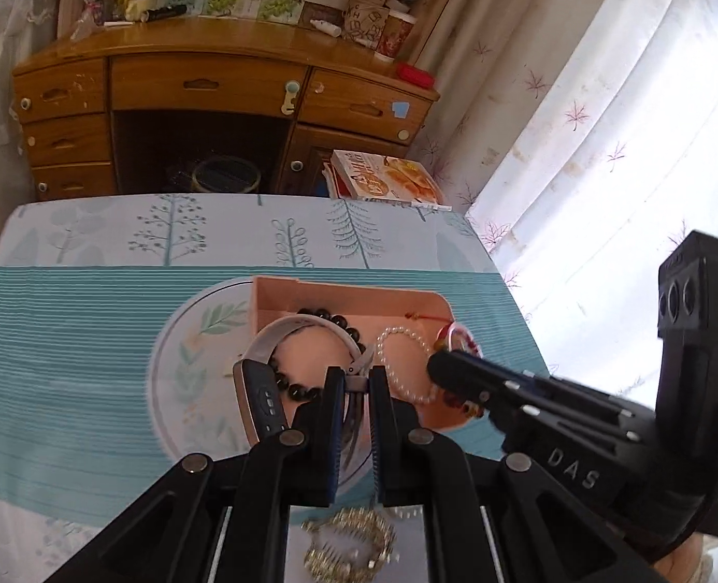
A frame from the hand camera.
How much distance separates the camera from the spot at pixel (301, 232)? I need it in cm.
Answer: It's about 34.0 centimetres away.
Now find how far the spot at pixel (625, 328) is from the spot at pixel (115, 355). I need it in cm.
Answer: About 60.3 centimetres, straight-line.
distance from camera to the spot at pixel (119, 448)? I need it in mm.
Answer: Approximately 160 millimetres.
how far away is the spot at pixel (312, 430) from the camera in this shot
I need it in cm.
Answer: Maybe 8.0 centimetres.
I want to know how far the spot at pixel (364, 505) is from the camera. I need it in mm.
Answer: Estimated at 203 millimetres.
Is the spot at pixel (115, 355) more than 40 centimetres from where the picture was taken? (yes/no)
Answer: No.
